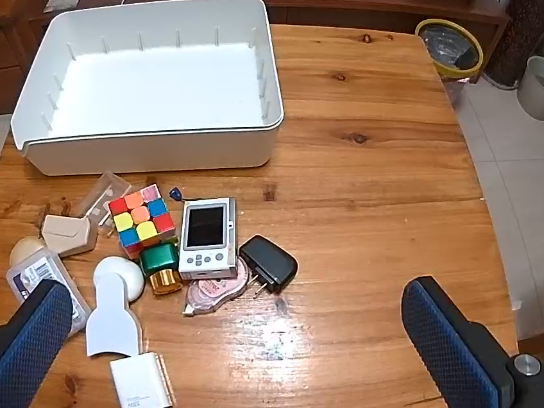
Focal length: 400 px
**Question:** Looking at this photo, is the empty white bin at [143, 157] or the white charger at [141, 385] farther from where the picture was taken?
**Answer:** empty white bin

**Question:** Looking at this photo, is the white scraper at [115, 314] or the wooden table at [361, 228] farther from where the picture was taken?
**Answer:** wooden table

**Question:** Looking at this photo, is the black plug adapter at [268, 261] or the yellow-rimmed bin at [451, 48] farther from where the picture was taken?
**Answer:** yellow-rimmed bin

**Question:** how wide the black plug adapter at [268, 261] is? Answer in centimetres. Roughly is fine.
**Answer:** 4

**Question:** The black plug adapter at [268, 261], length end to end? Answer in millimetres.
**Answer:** 60

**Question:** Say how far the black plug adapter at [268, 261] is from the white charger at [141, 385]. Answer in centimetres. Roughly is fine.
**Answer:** 17

